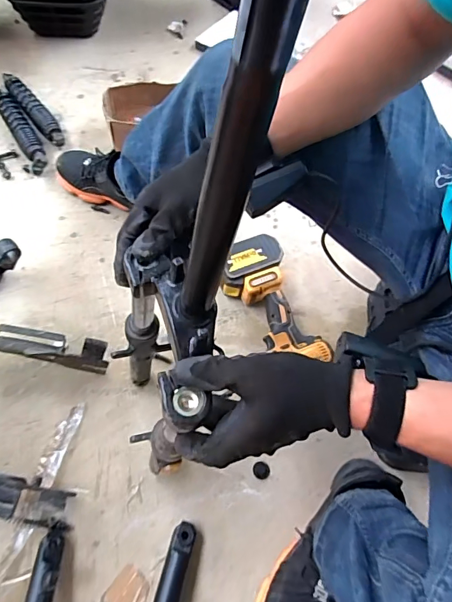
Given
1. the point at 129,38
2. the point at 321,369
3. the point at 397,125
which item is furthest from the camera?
the point at 129,38

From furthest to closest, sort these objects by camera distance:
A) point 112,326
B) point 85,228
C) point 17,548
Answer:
point 85,228
point 112,326
point 17,548

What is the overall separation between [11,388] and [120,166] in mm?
417

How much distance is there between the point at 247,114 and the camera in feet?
0.600

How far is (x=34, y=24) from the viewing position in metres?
1.048

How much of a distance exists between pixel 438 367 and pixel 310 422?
8.45 inches

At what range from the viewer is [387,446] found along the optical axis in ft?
1.030

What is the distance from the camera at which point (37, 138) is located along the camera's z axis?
899 mm

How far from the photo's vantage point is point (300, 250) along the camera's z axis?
0.846m

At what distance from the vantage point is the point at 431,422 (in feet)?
0.977

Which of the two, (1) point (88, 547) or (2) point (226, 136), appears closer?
(2) point (226, 136)

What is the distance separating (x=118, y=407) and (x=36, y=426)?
12.8 cm

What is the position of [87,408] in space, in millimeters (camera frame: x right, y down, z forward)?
(-222, 169, 681)

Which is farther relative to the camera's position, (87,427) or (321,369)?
(87,427)

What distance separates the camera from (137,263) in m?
0.396

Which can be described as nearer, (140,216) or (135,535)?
(140,216)

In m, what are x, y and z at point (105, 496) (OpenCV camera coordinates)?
(-0.177, 0.281, 0.636)

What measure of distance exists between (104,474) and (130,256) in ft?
1.316

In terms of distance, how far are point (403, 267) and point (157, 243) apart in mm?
286

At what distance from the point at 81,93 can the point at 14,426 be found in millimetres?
809

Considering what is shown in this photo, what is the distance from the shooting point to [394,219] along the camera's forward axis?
0.460 m

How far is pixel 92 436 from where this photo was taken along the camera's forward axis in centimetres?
66.4

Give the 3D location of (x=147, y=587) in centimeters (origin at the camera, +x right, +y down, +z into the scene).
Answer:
(-10.6, 37.7, 59.6)
